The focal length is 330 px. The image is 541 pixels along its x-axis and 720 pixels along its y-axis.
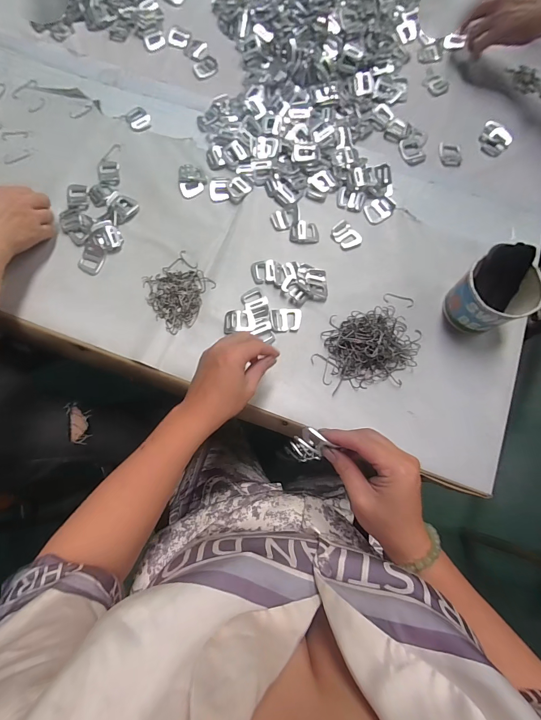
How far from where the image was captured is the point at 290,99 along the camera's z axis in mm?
601

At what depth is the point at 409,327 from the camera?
0.500 meters

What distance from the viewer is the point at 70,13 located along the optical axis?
65.1 cm

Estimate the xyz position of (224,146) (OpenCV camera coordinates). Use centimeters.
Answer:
(-7.9, -34.8, 56.8)

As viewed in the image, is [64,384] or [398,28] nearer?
[64,384]

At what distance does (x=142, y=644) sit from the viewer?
159 millimetres

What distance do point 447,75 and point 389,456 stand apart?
71.8 centimetres

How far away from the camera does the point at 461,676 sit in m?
0.187

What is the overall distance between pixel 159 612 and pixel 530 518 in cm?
173.7

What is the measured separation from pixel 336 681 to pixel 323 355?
351 millimetres

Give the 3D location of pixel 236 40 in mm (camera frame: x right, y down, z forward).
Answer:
(-65, -582, 651)

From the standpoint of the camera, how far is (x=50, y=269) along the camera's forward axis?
19.22 inches

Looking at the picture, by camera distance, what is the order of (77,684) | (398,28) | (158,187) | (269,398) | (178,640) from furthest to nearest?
(398,28)
(158,187)
(269,398)
(178,640)
(77,684)

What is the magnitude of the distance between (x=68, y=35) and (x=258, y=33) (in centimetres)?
35.5

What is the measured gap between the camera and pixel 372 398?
466mm

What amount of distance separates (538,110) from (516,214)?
8.74 inches

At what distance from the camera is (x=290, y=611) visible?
0.693 feet

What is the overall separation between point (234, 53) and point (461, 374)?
684 millimetres

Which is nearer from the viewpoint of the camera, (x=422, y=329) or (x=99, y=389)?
(x=422, y=329)

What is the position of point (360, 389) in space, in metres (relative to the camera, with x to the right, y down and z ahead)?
(0.125, 0.045, 0.468)

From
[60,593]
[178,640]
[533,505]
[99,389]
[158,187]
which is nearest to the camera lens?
[178,640]

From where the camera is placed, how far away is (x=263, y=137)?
1.870 feet

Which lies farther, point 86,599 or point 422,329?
point 422,329
